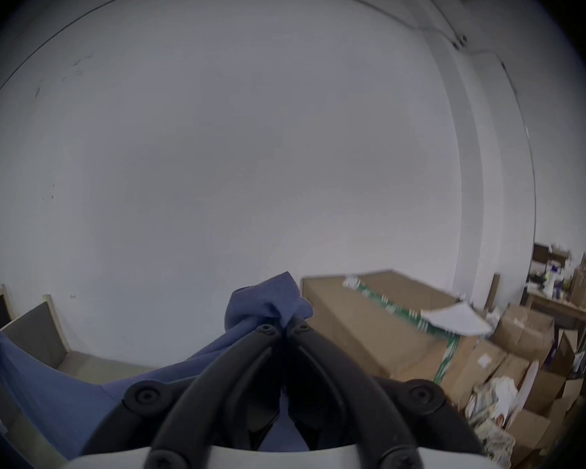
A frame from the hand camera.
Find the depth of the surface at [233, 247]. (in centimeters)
78.8
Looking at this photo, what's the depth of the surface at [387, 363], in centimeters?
33.6
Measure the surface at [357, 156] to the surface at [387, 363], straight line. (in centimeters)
89.4
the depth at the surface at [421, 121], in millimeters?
1027
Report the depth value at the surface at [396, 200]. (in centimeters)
101.0
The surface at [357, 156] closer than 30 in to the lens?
no
